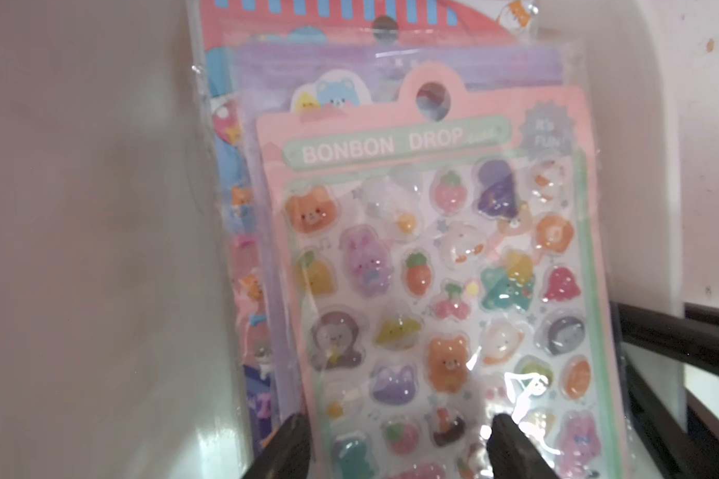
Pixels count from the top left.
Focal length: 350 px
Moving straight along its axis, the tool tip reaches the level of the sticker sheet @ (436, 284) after 2.5 cm.
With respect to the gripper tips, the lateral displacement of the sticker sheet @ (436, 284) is 1.2 cm to the right.
